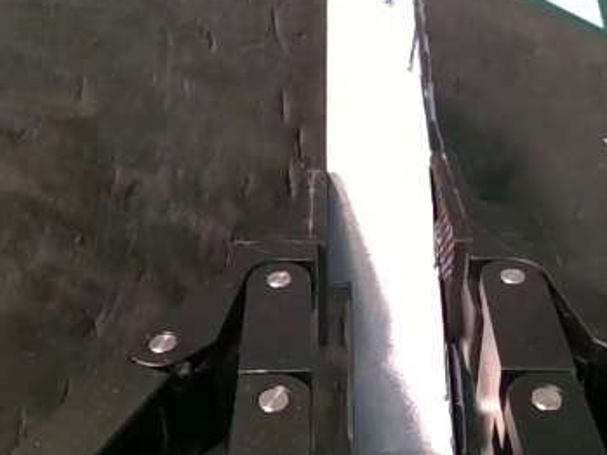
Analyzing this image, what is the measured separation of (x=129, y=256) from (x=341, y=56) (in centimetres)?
6.7

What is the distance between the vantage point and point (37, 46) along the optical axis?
15.2 cm

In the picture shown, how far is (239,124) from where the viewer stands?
0.583ft

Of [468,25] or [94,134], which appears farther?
[468,25]

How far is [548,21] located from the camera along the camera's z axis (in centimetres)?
27.4

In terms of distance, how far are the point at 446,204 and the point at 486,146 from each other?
9.8cm

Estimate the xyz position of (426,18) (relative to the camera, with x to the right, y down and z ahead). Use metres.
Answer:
(0.039, -0.066, 0.232)

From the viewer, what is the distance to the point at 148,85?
16.6cm

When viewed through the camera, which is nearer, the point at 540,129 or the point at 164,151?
the point at 164,151

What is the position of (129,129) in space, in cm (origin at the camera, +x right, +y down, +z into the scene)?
(-3.6, -2.1, 16.0)

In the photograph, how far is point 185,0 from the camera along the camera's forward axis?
178mm

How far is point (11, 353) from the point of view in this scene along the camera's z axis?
134 mm

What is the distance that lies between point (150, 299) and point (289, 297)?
4.5 cm

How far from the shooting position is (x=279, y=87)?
18.9cm

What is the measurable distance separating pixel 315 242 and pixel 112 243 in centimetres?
4.2

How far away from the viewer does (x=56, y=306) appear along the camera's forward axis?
141 millimetres

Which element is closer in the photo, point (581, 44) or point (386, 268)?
point (386, 268)

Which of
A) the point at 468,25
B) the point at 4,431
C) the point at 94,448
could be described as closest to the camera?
the point at 94,448

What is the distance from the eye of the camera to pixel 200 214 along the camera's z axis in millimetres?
165

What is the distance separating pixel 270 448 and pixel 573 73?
8.91 inches

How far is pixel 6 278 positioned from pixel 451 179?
3.37 inches

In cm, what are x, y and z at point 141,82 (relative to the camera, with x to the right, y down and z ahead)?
(-3.5, -3.2, 16.5)

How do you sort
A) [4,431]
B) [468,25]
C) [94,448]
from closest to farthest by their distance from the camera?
1. [94,448]
2. [4,431]
3. [468,25]
